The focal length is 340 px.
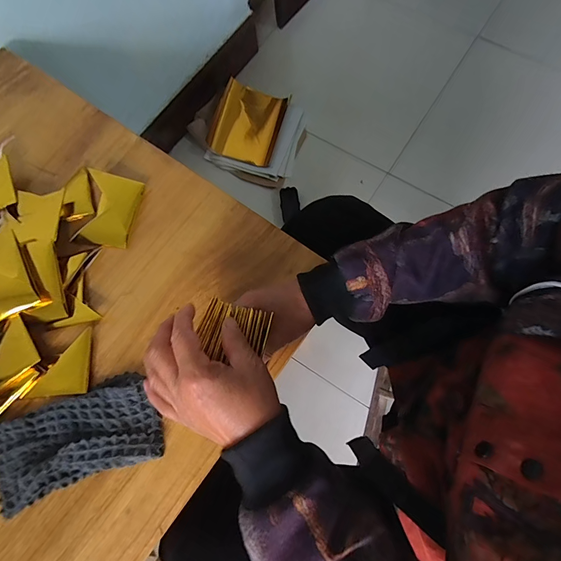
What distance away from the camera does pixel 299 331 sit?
13.57 inches

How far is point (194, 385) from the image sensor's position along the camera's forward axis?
246 mm

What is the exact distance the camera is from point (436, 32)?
1.163 m

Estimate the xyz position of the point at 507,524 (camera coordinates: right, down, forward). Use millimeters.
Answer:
(136, 147, 194)

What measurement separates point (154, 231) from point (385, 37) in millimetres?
1230

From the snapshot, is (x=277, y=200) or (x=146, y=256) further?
(x=277, y=200)

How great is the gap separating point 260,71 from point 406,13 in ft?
1.738

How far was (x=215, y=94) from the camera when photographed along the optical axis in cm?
105.4

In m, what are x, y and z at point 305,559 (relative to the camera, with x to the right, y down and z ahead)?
(0.016, 0.181, 0.210)

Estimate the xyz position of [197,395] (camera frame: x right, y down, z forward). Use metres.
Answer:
(-0.061, 0.085, 0.247)

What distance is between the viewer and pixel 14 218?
0.448 metres

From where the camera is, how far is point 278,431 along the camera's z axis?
0.245 m

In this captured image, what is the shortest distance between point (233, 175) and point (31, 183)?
0.585 meters

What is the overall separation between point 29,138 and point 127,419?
0.430 metres

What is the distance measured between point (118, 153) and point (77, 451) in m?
0.386

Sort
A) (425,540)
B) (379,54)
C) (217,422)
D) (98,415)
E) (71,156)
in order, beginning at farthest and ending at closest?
1. (379,54)
2. (71,156)
3. (98,415)
4. (425,540)
5. (217,422)

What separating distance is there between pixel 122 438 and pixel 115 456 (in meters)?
0.019

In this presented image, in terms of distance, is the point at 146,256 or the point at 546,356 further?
the point at 146,256

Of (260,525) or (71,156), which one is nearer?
(260,525)

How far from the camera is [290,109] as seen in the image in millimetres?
1045

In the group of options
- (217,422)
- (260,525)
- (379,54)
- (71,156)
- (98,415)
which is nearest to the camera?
(260,525)

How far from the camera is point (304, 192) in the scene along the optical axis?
0.944 metres

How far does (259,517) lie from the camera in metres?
0.215
